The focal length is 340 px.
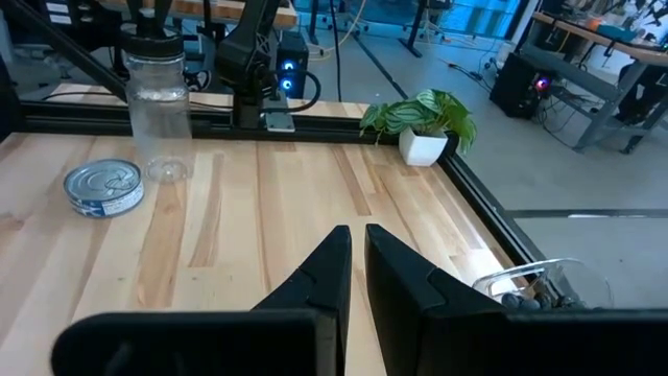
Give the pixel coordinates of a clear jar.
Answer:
(157, 104)

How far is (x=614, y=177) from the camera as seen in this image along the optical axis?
2.636 m

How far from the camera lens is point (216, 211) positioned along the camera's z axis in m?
0.466

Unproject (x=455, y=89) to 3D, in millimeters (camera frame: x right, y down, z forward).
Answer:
(1319, -1018, 3621)

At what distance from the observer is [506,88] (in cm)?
330.9

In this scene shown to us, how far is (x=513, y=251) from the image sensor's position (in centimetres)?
48.9

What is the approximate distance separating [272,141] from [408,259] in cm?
57.5

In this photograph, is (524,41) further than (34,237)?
Yes

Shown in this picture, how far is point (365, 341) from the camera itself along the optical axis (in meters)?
0.356

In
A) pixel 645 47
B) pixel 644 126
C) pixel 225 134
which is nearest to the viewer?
pixel 225 134

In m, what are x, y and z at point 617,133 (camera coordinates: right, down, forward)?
(2.506, -0.451, 2.950)

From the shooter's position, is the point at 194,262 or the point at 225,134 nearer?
the point at 194,262

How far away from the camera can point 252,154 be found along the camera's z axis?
1.931ft

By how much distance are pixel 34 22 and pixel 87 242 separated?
30.6cm

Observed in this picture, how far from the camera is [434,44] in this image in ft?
16.215

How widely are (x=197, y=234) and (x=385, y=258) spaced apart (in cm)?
39.5

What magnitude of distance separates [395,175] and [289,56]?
1865 millimetres

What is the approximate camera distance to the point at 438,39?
491.4 centimetres
